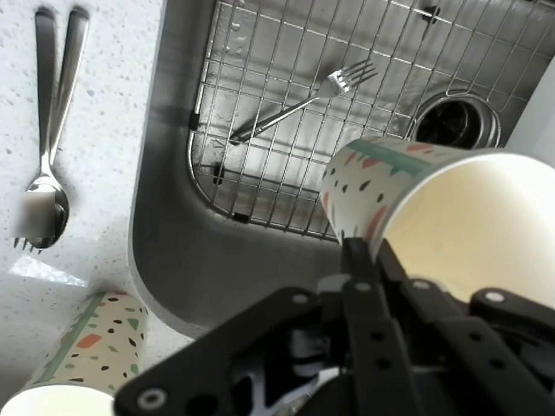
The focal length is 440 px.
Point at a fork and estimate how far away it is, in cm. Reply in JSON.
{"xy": [353, 74], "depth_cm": 51.0}
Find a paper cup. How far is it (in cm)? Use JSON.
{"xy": [474, 210], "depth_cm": 20.4}
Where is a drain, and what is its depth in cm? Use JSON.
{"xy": [458, 121], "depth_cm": 59.7}
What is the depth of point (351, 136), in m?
0.573
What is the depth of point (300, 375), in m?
0.123
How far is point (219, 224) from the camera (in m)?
0.590
